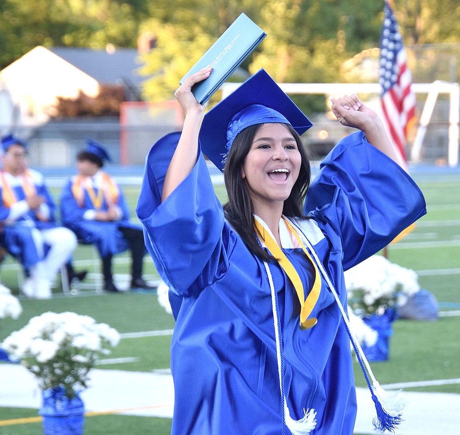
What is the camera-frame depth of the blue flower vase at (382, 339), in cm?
1267.2
